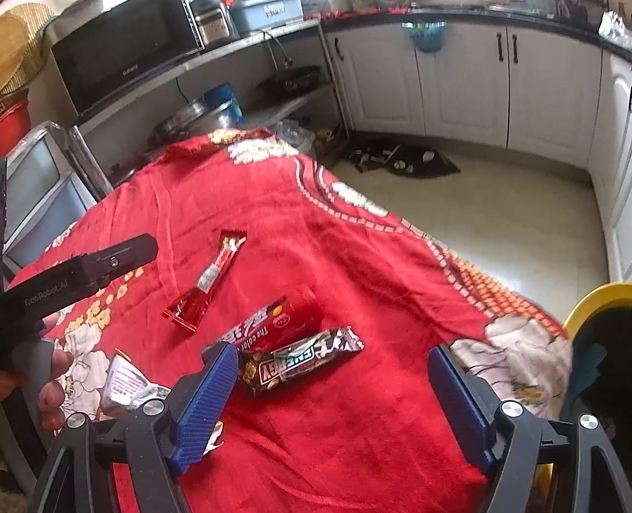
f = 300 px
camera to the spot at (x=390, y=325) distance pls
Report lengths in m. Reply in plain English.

In camera coordinates, the spot at (x=390, y=325) has a depth of 0.199 meters.

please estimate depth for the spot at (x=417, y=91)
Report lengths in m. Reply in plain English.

The spot at (x=417, y=91) is at a depth of 1.179 meters.

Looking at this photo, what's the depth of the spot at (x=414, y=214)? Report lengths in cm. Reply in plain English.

Relative to the camera, the spot at (x=414, y=214) sits at a depth of 111.1 centimeters.

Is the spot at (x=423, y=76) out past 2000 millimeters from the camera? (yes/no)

no

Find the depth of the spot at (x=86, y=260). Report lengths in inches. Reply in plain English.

The spot at (x=86, y=260) lies at roughly 4.2 inches from the camera.

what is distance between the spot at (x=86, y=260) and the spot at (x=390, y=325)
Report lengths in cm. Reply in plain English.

Going straight from the spot at (x=86, y=260) to the spot at (x=390, y=325) covers 18.9 centimeters.

